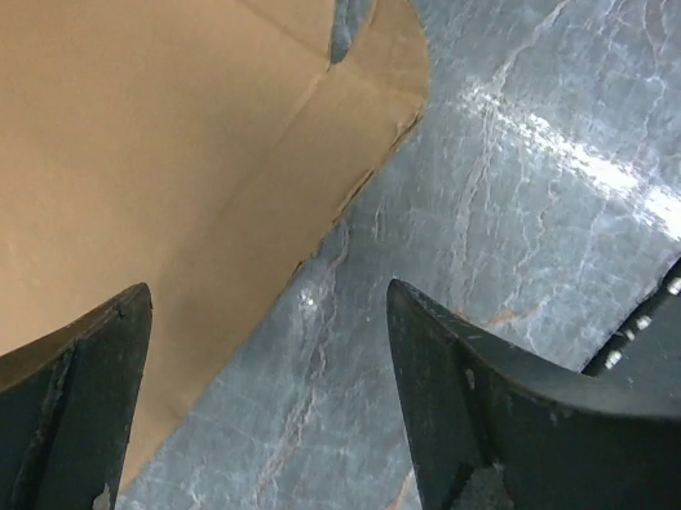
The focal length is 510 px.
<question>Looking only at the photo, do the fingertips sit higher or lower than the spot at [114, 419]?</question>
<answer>higher</answer>
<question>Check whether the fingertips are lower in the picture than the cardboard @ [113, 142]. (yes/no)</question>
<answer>yes</answer>
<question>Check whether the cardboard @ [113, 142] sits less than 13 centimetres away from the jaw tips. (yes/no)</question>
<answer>yes</answer>
